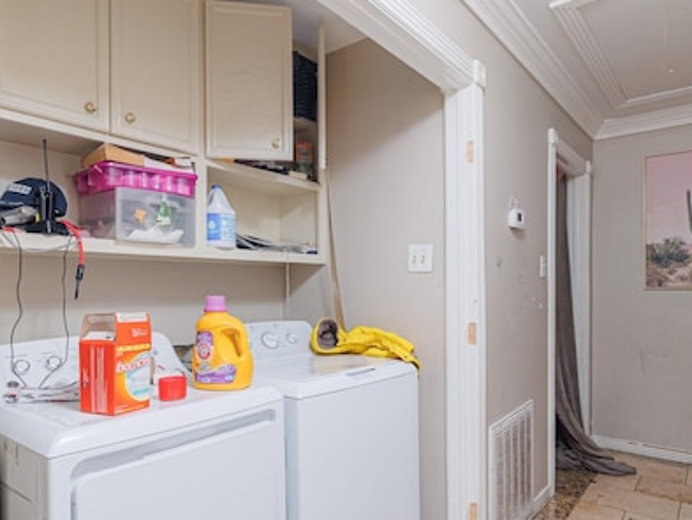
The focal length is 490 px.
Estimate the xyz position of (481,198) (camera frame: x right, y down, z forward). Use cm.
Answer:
(55, -24, 199)

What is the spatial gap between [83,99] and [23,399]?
911 millimetres

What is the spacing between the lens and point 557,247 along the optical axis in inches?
133

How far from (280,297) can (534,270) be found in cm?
135

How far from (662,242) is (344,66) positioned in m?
2.53

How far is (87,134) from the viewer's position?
1.57m

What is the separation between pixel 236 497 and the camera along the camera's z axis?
1.26 meters

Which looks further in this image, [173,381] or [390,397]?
[390,397]

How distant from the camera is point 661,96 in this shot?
315 cm

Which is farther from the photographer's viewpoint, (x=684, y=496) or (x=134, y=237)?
(x=684, y=496)

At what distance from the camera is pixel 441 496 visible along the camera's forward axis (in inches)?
77.4

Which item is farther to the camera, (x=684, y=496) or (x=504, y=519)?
(x=684, y=496)

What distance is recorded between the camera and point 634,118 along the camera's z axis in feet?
11.4

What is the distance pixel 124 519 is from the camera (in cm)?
104

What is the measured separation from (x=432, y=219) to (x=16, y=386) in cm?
155

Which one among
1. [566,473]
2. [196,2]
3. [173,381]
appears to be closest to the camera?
[173,381]

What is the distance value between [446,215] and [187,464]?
134cm

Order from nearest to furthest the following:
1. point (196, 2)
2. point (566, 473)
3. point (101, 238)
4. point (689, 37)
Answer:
point (101, 238), point (196, 2), point (689, 37), point (566, 473)

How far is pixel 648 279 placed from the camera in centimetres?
340

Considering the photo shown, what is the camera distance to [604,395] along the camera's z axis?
353cm

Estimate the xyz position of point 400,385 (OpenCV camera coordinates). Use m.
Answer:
(0.21, 0.48, 1.83)

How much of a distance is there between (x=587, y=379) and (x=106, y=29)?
11.6ft

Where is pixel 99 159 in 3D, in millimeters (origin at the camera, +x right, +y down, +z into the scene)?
(-792, -317, 1596)
